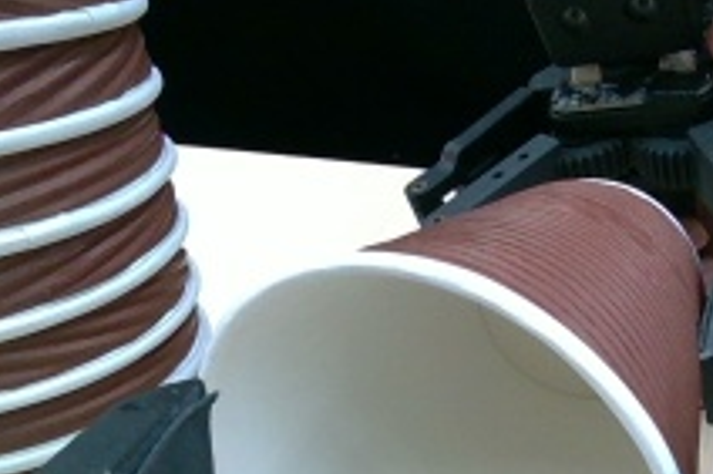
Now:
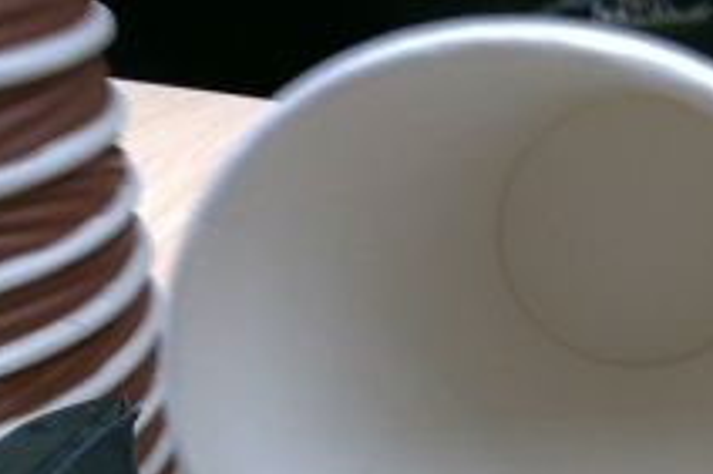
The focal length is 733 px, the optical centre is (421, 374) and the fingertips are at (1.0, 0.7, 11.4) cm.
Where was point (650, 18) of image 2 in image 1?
[596, 104]
